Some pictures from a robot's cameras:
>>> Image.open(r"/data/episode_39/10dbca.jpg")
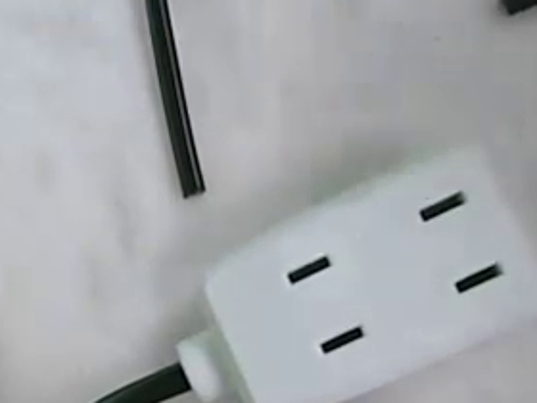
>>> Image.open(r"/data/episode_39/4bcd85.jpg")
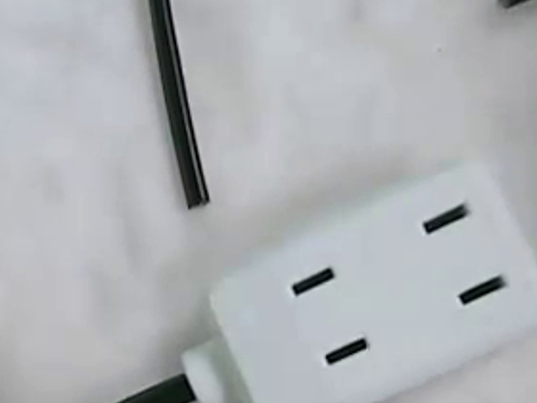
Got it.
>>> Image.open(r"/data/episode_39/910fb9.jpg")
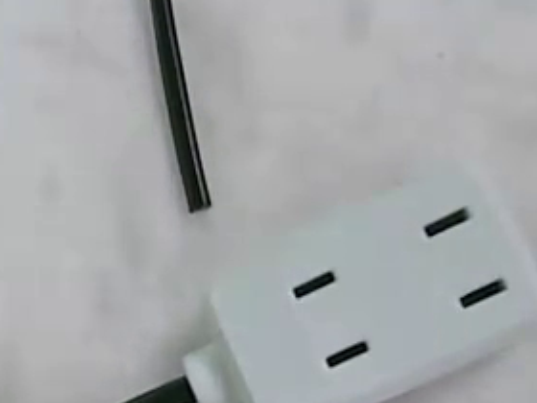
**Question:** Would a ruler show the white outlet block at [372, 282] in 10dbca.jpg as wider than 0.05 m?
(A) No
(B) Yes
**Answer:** A

